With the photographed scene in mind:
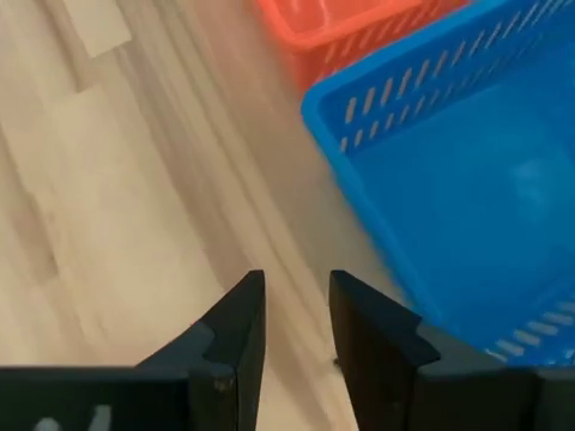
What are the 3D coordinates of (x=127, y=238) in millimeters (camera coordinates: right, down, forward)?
(-130, 19, 307)

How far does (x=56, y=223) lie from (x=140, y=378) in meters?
0.33

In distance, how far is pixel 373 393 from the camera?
0.08 meters

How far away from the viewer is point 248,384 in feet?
0.23

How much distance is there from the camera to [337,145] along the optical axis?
11.0 centimetres

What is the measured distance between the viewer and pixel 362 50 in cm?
13.1

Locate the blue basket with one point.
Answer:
(508, 193)

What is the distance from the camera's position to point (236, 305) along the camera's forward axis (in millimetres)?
79

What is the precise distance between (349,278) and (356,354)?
2.1cm

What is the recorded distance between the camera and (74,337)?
0.956ft

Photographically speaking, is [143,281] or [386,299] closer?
[386,299]

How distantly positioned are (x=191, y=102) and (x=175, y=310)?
0.576 feet

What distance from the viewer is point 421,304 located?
0.354 feet

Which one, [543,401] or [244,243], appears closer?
[543,401]

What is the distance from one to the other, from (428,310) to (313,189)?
220mm

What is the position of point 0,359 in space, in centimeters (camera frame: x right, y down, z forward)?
(-22.3, 11.2, 28.5)

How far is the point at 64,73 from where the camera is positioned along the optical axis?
0.33m
